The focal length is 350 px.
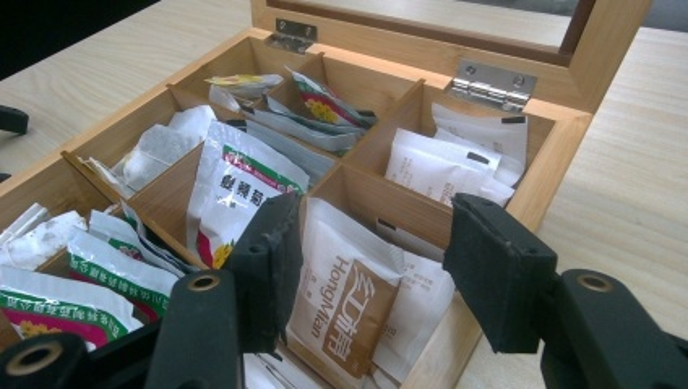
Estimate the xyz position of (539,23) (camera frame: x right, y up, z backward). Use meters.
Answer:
(0.197, 0.172, -0.352)

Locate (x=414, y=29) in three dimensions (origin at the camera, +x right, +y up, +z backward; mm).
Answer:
(39, 89, -190)

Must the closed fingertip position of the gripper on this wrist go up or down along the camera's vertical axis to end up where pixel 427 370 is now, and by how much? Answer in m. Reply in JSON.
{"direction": "down", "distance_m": 0.044}

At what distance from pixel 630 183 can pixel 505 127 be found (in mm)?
117

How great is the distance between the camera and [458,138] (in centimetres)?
18.9

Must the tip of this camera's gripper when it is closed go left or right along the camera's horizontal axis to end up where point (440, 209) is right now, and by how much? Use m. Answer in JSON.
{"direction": "right", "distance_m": 0.029}

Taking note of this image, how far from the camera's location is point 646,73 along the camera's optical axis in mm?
282

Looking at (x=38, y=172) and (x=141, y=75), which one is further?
(x=141, y=75)

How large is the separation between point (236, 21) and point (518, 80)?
0.40 meters

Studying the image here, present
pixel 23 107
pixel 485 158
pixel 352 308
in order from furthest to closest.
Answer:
pixel 23 107
pixel 485 158
pixel 352 308

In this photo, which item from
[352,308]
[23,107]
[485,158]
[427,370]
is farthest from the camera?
[23,107]

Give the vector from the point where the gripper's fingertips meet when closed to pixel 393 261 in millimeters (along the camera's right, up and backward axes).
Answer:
(9, -17, -12)

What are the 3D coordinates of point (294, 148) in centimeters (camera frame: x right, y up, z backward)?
(-2.3, 2.2, -16.8)

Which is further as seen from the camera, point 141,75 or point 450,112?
point 141,75

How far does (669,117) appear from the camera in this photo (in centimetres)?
24.9

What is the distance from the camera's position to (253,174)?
16.9 centimetres

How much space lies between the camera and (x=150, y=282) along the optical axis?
0.444 ft

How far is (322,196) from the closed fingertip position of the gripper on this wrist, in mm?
43

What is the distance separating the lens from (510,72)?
6.61 inches

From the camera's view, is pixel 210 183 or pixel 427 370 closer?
pixel 427 370

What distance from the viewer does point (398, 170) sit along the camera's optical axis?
0.18 m

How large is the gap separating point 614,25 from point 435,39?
7.6 cm

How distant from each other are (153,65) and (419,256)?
40.6cm

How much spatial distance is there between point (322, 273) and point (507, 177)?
0.10 meters

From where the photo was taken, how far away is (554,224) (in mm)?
208

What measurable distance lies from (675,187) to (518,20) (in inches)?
9.13

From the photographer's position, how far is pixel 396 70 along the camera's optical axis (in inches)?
7.75
